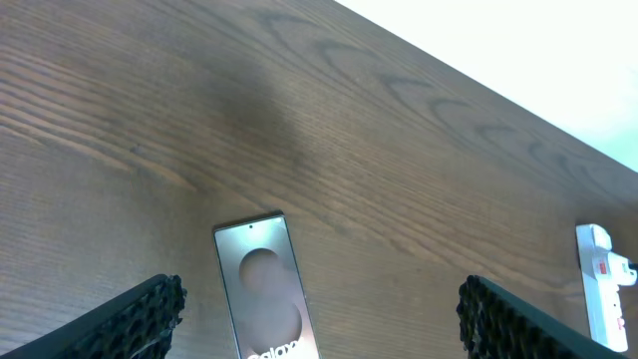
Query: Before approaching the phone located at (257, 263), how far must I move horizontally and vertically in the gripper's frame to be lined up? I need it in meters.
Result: left: 0.064; down: 0.147
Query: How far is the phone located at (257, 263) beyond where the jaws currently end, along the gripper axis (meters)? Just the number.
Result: 0.184
